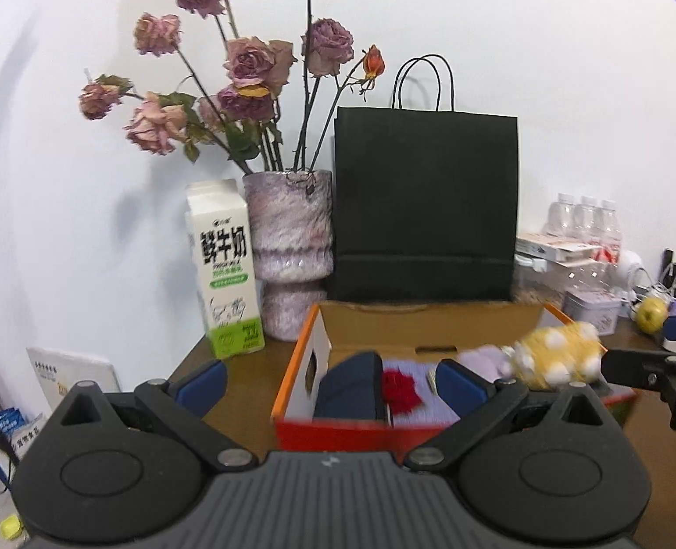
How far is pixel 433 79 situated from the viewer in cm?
45.9

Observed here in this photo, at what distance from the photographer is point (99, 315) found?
0.606 meters

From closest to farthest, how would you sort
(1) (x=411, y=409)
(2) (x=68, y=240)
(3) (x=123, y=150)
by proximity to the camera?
(1) (x=411, y=409) → (3) (x=123, y=150) → (2) (x=68, y=240)

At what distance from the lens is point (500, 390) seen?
0.092 metres

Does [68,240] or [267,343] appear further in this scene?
[68,240]

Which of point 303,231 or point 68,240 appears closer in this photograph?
point 303,231

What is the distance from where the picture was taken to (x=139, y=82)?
1.528 feet

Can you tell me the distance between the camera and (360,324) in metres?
0.424

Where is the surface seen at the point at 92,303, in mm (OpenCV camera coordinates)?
(-566, 64, 599)

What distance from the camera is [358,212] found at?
1.382 ft

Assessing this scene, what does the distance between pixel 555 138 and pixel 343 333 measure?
1.691 feet

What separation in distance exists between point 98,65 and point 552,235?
3.148 ft

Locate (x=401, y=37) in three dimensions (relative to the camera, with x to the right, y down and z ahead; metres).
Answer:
(0.108, -0.398, 0.438)

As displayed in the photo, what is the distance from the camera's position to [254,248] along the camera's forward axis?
0.424 m

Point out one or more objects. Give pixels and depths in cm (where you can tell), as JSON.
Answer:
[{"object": "open orange cardboard box", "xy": [309, 344]}, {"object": "milk carton", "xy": [226, 270], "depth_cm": 39.4}, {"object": "black paper bag", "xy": [426, 204], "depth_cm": 41.3}]

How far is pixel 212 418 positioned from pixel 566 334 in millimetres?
356

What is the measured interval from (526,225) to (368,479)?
589 millimetres

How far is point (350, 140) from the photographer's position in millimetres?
399
